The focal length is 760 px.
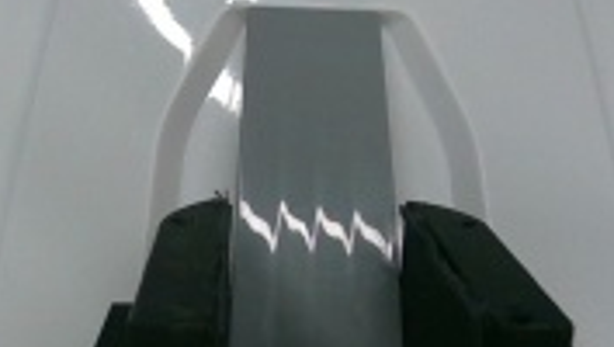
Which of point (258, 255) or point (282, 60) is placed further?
point (282, 60)

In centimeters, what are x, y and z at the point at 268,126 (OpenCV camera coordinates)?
(-0.8, -0.9, 15.4)

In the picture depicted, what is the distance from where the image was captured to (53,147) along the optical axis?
0.173 metres

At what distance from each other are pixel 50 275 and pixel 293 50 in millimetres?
72

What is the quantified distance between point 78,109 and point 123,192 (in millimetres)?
25

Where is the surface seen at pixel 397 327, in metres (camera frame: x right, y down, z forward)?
(0.013, 0.023, 0.114)

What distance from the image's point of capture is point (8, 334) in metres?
0.149

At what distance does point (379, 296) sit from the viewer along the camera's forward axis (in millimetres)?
119

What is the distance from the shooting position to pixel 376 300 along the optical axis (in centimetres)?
11.9

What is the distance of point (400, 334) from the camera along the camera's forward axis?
113 millimetres

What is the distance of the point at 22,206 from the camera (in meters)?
0.165

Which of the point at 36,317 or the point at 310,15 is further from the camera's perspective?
the point at 310,15

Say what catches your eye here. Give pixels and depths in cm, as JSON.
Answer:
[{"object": "grey handle", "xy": [317, 251], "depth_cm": 12.7}]

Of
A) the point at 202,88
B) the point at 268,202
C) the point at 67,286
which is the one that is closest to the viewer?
the point at 268,202

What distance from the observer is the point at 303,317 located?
0.382 feet

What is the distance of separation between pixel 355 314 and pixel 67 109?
96 millimetres

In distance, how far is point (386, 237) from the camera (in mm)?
129

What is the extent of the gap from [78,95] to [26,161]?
0.068ft
